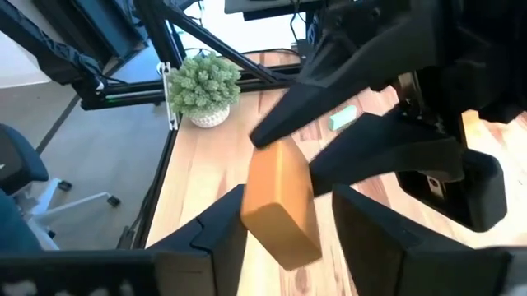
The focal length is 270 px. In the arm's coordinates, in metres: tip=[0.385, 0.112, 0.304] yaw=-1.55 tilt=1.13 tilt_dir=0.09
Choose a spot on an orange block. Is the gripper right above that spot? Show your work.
Orange block: at (280, 206)
Where the gripper would land: (293, 194)
Error right in the picture ~ -0.003 m
Error up in the picture ~ -0.020 m
Picture right, in the arm's axes = (cos(yaw), sin(yaw)) = (cos(-1.55), sin(-1.55)) = (0.021, -1.000)
Picture up, in the arm's axes = (-sin(yaw), cos(yaw)) = (1.000, 0.021)
Move = error right * picture right + error up * picture up = -0.003 * (0.021, -1.000) + (-0.020) * (1.000, 0.021) = (-0.020, 0.003) m
Goal = tip + move = (0.385, 0.112) + (-0.020, 0.003) = (0.365, 0.115) m
Distance to move = sqrt((-0.020)**2 + 0.003**2) = 0.02022 m
Lined up (within 0.02 m)? 0.02022 >= 0.02, so no
